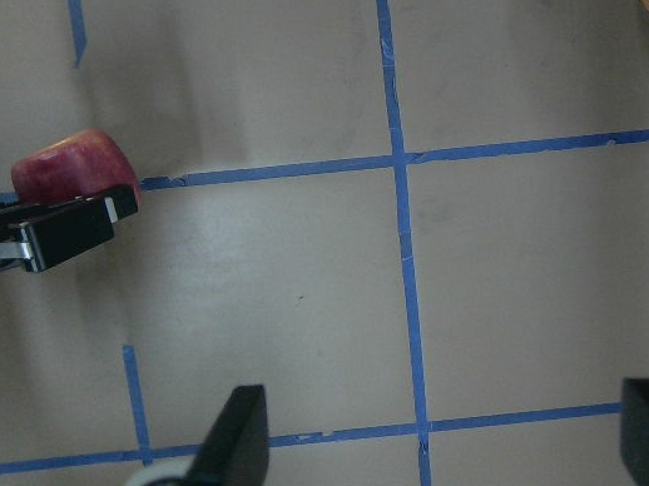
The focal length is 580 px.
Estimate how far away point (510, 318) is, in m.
0.500
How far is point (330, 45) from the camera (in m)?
0.465
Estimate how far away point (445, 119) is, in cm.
47.5
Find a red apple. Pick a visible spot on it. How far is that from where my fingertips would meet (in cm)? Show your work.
Where the fingertips would meet: at (440, 395), depth ≈ 16.0 cm
Red apple: at (87, 163), depth ≈ 40.7 cm
Ahead = object depth - fingertip depth = 40.7 - 16.0 = 24.7 cm
Right of the fingertips ≈ -22.9 cm
Down from the fingertips ≈ -7.3 cm
Straight-line distance = sqrt(ahead^2 + right^2 + down^2) = sqrt(24.7^2 + (-22.9)^2 + (-7.3)^2) = 34.5 cm
